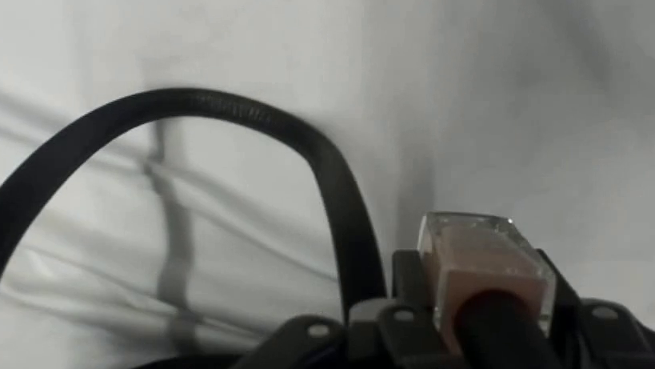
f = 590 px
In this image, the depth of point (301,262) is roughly 31 centimeters.
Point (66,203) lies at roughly 33 centimeters from the camera.
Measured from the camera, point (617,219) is 28 centimeters away.
